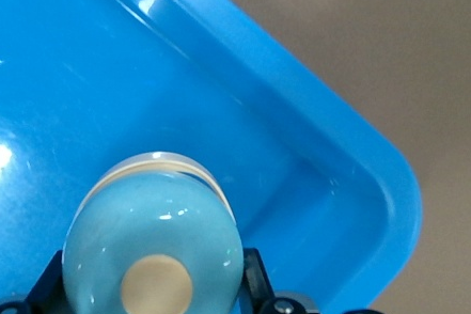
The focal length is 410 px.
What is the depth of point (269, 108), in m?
0.165
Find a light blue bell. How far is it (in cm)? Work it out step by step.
Location: (153, 270)
Opposite edges: (68, 300), (233, 217)
Span in pixels = √((233 - 68)² + (300 - 217)²) = 185 px
Actual span ≈ 5.6 cm
Distance = focal length × actual span / span in pixels = 410 × 5.6 / 185 = 12.4 cm
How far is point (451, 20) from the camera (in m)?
0.182
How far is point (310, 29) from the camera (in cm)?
18.0
